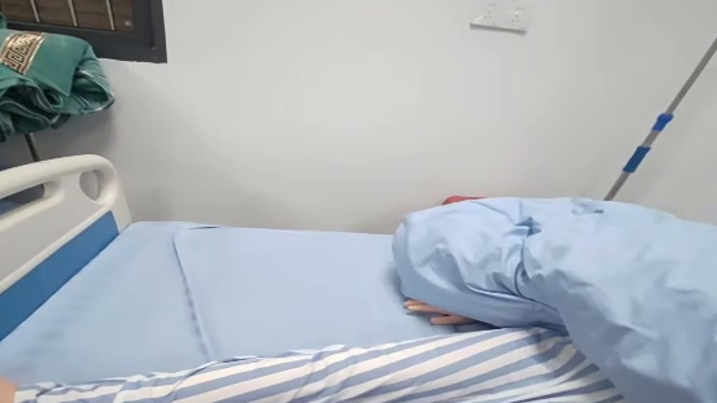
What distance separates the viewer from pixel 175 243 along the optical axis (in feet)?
2.985

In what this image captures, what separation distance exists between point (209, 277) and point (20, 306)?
0.315 metres

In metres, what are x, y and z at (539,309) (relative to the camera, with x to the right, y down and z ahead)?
(0.269, 0.218, 0.599)

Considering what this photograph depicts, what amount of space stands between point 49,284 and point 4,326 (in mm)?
136

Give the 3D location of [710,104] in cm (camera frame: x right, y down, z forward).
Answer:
(99.7, -34.8, 131.0)

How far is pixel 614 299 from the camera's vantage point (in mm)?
461

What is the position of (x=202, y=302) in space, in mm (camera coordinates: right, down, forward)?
(-289, 248, 692)

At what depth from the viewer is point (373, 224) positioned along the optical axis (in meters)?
1.398

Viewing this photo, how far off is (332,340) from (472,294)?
0.253m

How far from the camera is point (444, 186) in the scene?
140.3cm

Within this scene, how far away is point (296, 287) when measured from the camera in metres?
0.772

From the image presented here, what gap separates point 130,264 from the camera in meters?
0.803

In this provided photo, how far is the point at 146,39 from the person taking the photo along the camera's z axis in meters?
1.226

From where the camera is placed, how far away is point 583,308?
0.483 m

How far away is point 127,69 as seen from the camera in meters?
1.265
